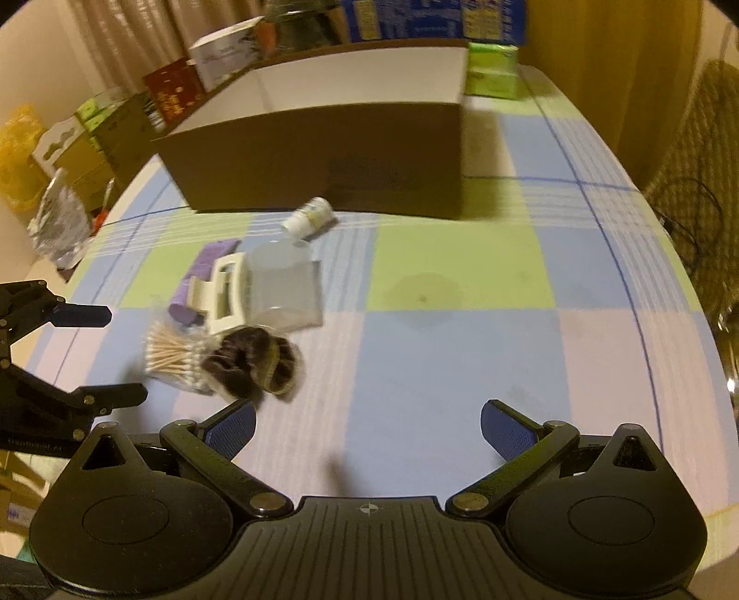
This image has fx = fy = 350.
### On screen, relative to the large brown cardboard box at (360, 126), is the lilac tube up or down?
Down.

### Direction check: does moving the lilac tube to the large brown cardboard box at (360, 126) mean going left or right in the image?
Right.

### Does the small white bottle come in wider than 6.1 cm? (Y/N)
N.

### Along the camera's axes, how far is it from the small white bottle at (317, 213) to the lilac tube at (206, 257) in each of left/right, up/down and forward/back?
Left by 11.4 cm; down by 3.7 cm; forward by 0.5 cm.

